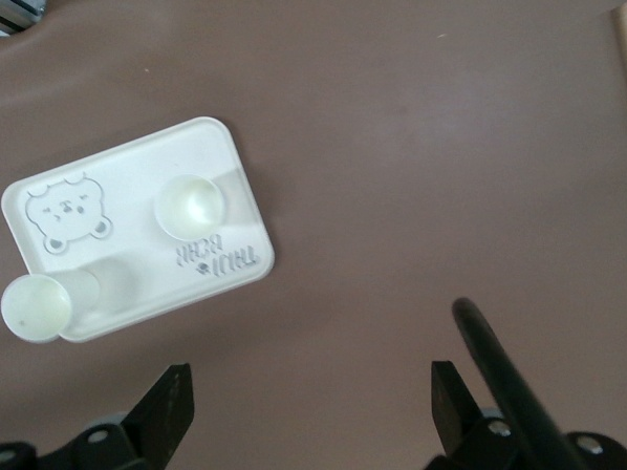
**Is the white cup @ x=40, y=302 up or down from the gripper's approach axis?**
Move down.

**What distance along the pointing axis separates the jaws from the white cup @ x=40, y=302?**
0.281 m along the approach axis.

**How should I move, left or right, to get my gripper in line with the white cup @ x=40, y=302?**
Left.

